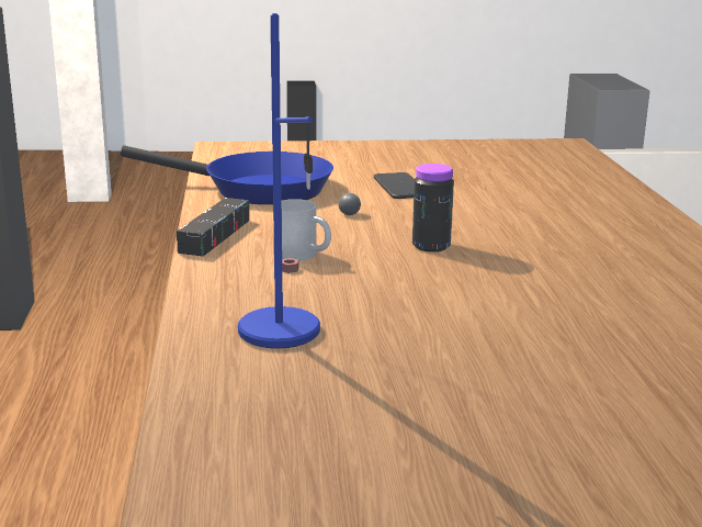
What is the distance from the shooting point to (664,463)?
3.265 ft

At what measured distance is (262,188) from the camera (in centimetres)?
176.2

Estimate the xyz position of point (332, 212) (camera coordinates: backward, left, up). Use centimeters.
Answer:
(-175.8, 3.2, 9.1)

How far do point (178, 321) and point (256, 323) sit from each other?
0.372ft

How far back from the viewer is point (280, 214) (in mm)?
1222

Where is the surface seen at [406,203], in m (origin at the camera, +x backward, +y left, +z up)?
(-1.813, -0.102, 0.110)

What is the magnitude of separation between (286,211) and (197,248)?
0.16 meters

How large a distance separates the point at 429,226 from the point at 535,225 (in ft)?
0.82

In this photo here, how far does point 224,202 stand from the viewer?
1677 millimetres

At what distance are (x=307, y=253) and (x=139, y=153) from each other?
1.702ft

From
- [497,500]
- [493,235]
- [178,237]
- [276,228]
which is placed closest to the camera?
[497,500]

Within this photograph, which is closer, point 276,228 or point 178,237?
point 276,228

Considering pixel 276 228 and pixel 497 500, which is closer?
pixel 497 500

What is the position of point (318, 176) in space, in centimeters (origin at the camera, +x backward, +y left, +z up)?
(-191.8, 6.3, 17.0)

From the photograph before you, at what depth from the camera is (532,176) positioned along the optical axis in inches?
78.73

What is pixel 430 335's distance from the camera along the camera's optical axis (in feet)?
4.19

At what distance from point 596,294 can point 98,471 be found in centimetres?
129.0

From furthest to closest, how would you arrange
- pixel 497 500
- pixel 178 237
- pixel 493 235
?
pixel 493 235
pixel 178 237
pixel 497 500

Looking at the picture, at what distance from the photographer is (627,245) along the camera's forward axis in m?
1.61

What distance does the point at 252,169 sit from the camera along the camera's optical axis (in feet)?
6.44

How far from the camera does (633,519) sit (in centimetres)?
90.6

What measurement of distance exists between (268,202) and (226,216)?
0.19 m
